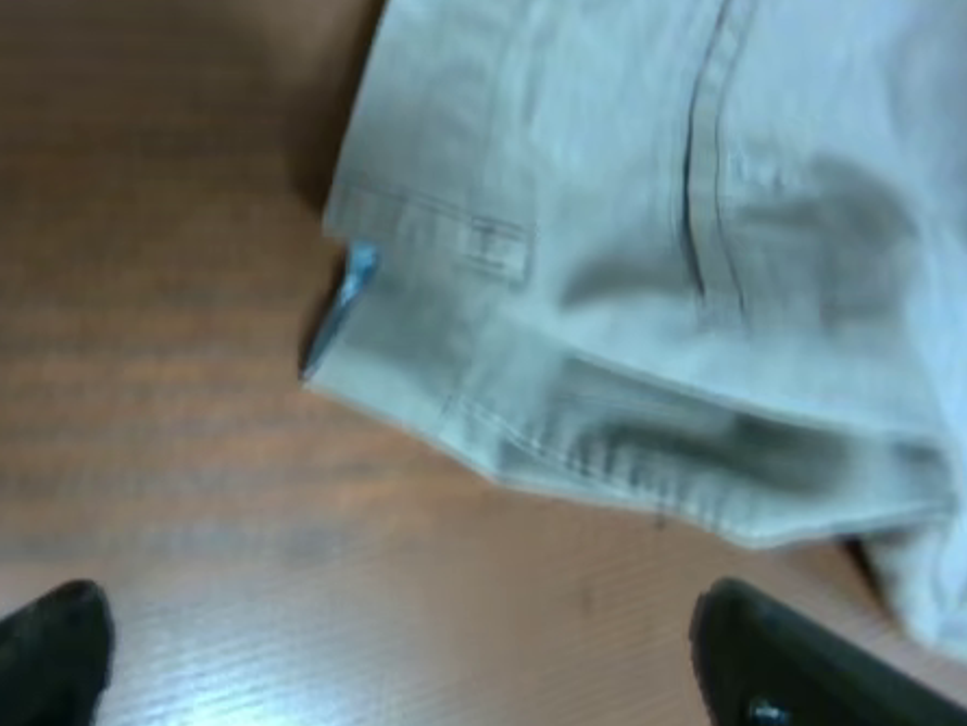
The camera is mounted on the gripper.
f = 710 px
Tell me how far the end effector's fingertips are from the fabric near <709, 194>.
=> 19 cm
